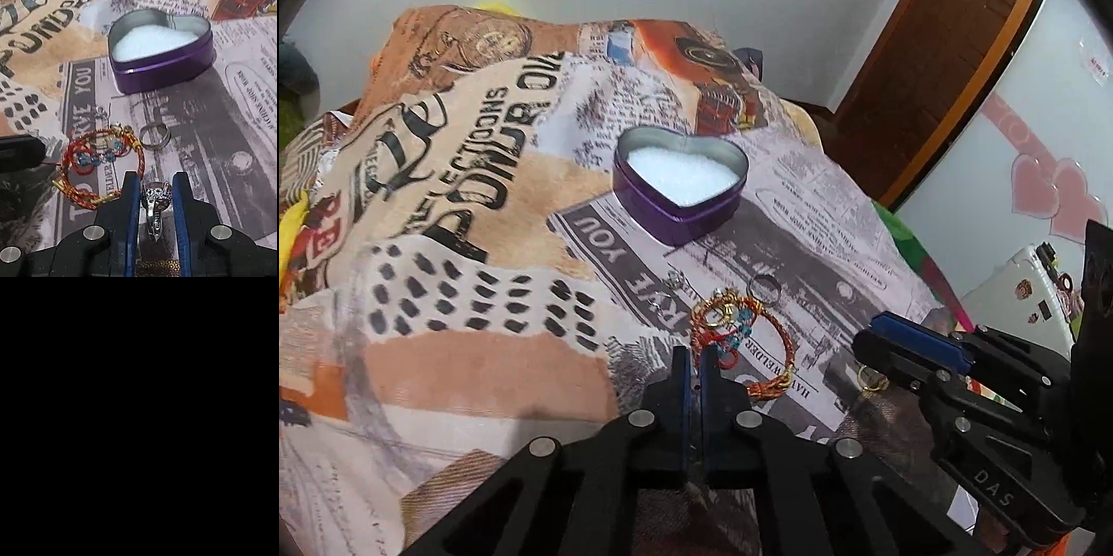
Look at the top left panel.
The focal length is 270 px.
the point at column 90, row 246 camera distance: 7 cm.
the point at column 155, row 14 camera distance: 26 cm.
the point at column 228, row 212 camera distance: 14 cm.
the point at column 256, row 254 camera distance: 6 cm.
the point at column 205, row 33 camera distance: 21 cm.
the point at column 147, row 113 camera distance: 20 cm.
